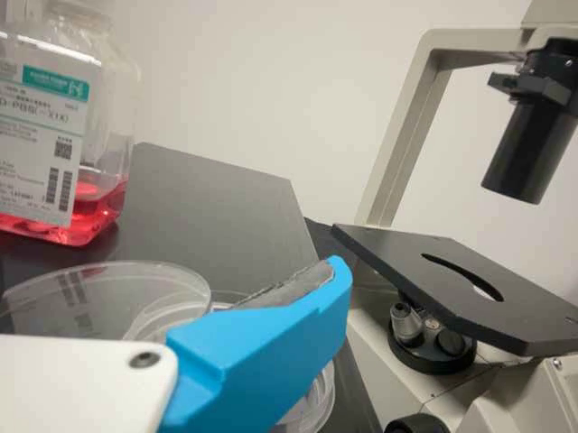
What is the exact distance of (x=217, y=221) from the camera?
386 millimetres

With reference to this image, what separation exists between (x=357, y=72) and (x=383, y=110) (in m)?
0.12

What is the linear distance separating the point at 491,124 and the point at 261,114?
609 mm

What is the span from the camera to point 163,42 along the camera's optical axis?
99.2 centimetres

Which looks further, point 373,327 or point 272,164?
point 272,164

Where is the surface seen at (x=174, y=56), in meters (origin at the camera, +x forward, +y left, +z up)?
(1.000, 0.289, 0.403)

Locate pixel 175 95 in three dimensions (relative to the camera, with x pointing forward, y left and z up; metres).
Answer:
(1.026, 0.295, 0.313)

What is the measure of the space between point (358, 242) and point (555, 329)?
0.16 metres

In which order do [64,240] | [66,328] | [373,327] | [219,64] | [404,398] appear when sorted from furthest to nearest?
[219,64] → [373,327] → [404,398] → [64,240] → [66,328]

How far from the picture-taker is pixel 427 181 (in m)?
1.09

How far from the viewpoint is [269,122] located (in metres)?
1.04

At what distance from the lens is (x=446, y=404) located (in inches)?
12.44

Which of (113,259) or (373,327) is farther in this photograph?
(373,327)

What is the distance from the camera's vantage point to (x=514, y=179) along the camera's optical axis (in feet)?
1.04

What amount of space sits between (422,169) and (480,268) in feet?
2.42

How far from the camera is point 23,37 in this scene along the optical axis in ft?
0.73

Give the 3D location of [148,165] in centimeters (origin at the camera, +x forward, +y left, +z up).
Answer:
(51.8, 18.5, 6.6)

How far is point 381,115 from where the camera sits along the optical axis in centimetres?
102.1

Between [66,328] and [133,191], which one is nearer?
[66,328]

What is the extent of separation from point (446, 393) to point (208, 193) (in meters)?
0.32

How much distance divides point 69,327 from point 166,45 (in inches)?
37.80

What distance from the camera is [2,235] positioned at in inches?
9.96

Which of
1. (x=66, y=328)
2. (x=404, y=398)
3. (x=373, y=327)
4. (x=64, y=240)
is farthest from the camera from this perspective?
(x=373, y=327)
